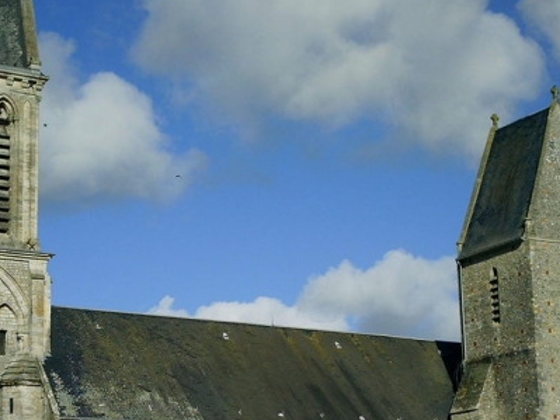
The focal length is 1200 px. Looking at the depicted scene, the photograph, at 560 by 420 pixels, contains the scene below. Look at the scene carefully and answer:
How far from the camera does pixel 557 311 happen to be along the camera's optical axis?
45.8m

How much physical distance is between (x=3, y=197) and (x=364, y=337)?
55.4 ft

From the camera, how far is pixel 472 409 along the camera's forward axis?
45.8 m

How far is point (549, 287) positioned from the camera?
4587cm

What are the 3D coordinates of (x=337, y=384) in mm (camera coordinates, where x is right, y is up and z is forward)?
(2258, -6819, 46832)

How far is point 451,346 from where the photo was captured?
172 feet

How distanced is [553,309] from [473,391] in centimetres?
440

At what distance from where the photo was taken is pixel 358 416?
4522 centimetres

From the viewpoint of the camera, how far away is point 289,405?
4418 centimetres

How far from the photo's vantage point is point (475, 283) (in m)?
48.4

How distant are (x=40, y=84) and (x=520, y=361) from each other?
20.7 metres

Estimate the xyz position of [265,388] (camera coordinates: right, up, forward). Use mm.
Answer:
(-522, -6649, 44541)

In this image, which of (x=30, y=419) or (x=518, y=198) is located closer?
(x=30, y=419)

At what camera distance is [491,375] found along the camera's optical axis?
4642 centimetres

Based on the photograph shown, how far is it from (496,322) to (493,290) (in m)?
1.30

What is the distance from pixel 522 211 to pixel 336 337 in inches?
373

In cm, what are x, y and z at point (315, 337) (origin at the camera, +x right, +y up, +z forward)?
(146, -530, 4966)

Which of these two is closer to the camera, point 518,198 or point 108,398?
point 108,398

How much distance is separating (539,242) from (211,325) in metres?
13.1

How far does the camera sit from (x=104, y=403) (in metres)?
40.0
